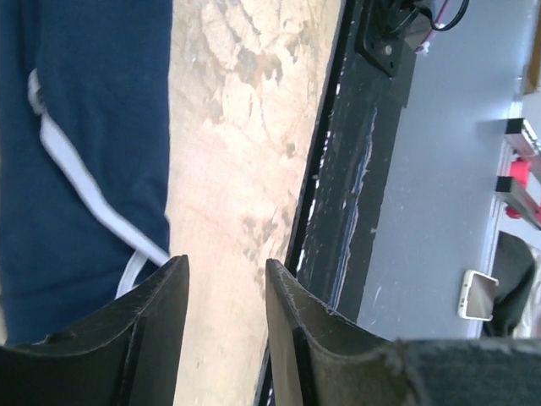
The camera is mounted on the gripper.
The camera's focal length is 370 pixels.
Question: If I drew a straight line from point (168,293) to point (183,230), how long would it be?
[1] 82 millimeters [2] 138 millimeters
Answer: 2

Question: Is point (168,293) farther from the camera than point (183,230)?
[1] No [2] Yes
Answer: 1

Question: Range to point (490,52)?
[1] 401 millimeters [2] 622 millimeters
Answer: 2

